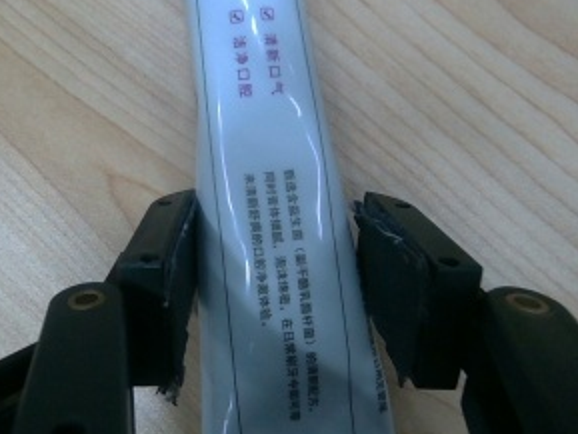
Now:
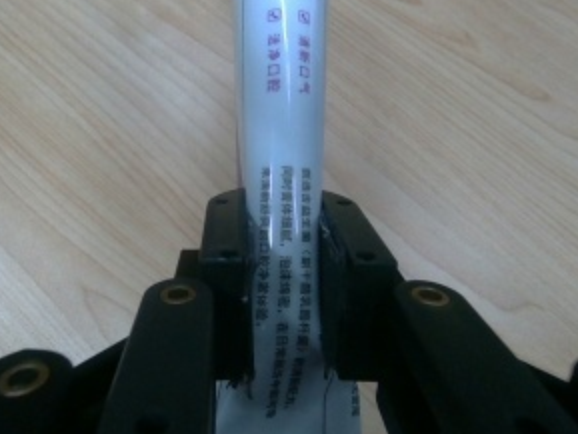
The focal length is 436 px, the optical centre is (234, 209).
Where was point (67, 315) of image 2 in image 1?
[83, 214]
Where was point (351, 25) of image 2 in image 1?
out of view
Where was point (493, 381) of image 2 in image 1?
on the gripper
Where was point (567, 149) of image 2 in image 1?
out of view
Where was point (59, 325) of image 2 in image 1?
[71, 229]
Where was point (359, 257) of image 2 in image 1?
on the gripper
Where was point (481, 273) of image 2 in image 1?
out of view
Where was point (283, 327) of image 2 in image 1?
moved
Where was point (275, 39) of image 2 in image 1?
moved
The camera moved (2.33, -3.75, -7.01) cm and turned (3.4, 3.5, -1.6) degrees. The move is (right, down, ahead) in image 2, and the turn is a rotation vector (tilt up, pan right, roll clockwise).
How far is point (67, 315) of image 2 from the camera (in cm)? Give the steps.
Match in image 1: (83, 214)
Lens distortion: small
With the camera's turn undone = (83, 214) rotated by (-3.4, -3.5, 1.6) degrees = (52, 236)
Parallax in y = 236 − 315 = -79 px
Pixels from centre = 236 − 209 = 27 px
Depth = (focal length × move down − pixels from centre × move ahead) / parallax = (436 × (-3.75) − 27 × (-7.01)) / (-79) = (-1635 − (-189.27)) / (-79) = -1445.73 / (-79) = 18.3 cm
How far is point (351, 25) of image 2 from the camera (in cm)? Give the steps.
Match in image 1: out of view, so can't triangulate
Depth ≈ 22.6 cm
